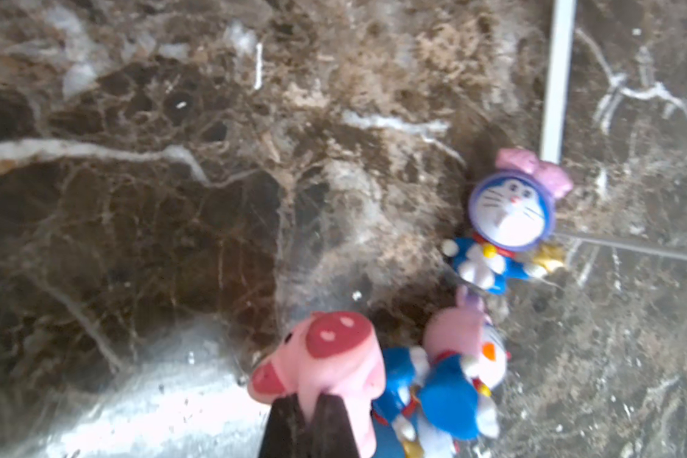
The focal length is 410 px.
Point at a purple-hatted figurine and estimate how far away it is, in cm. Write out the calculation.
Position in the image: (511, 203)
Endpoints: (481, 289), (553, 164)
Size in the image = √((553 - 481)² + (289 - 164)²) = 144 px
Physical size ≈ 5.1 cm
Depth = focal length · physical size / size in the image = 410 · 5.1 / 144 = 14.5 cm
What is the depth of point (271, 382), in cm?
9.6
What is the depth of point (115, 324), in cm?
10.9
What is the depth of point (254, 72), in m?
0.121
